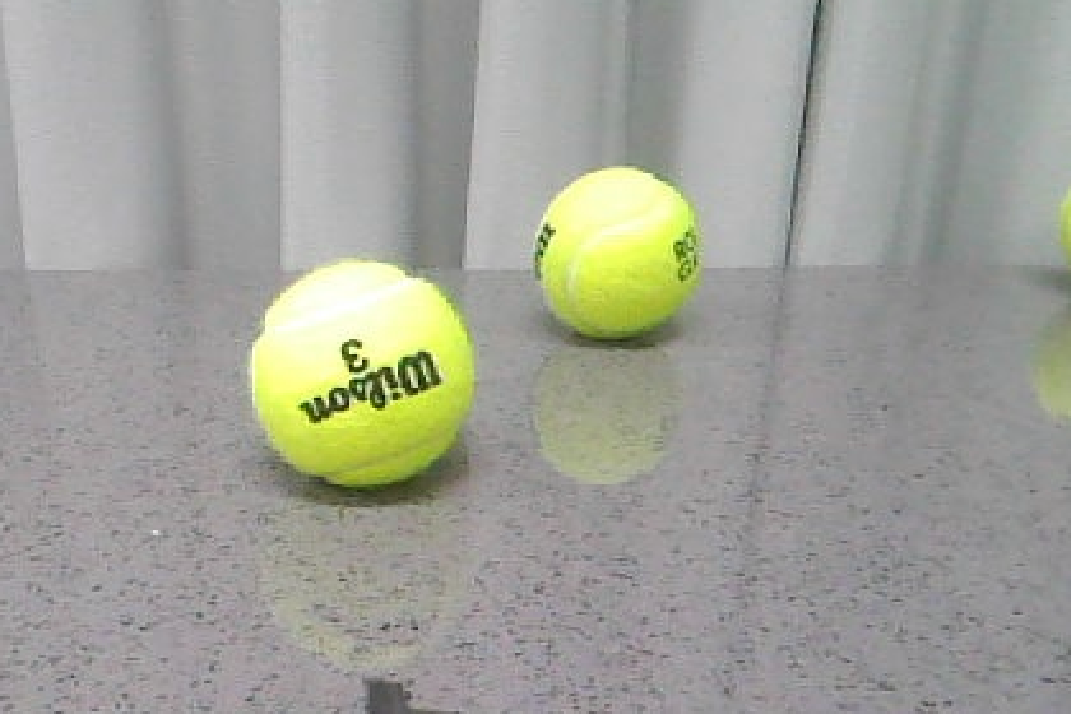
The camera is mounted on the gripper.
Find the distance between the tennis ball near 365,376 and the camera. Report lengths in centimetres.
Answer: 35.4cm
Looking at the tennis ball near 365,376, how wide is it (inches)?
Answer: 2.6in
